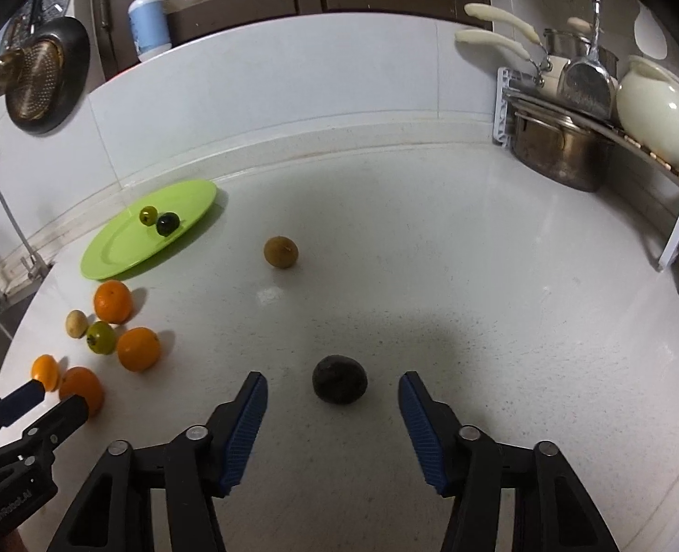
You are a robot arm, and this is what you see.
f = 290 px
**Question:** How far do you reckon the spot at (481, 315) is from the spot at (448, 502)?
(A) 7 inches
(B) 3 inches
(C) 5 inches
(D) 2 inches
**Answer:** (C)

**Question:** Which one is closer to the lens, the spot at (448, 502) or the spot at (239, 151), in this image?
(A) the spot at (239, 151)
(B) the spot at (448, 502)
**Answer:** (B)

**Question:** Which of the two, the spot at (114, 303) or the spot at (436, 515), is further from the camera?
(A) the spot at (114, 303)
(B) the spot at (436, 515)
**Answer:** (A)

